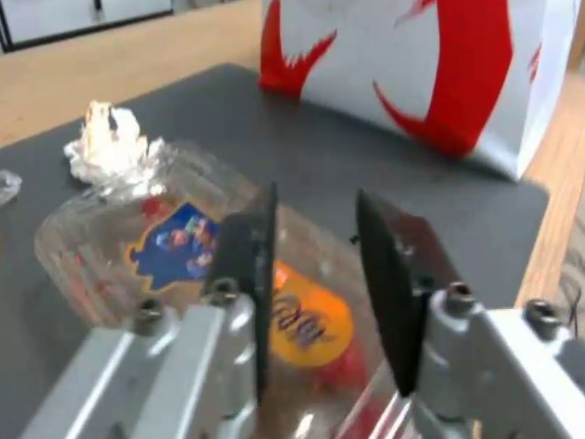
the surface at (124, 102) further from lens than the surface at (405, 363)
Yes.
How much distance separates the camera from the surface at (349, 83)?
Looks like 356 mm.
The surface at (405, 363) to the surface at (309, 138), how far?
My estimate is 287 mm.
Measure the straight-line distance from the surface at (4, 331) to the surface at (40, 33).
Approximately 2992 mm.
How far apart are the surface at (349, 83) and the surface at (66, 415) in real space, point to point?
They're about 332 mm apart.
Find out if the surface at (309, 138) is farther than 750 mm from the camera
No.
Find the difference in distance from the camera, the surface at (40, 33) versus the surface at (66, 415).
2471 mm more distance.
